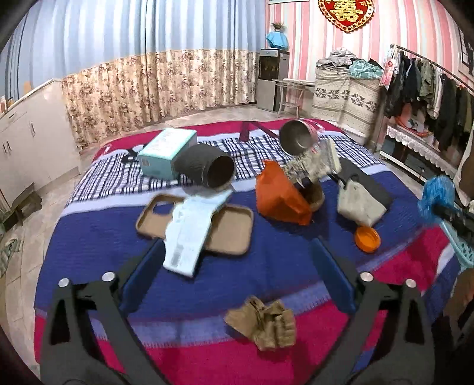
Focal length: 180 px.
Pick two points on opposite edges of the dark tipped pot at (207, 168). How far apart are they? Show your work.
Physical size ≈ 9.6 cm
Edge pixels: (179, 152), (231, 179)
Size in the image = sqrt((231 - 179)^2 + (179 - 152)^2) = 59 px
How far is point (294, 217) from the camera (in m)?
0.223
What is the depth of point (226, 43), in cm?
204.1
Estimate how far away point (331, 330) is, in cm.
12.0
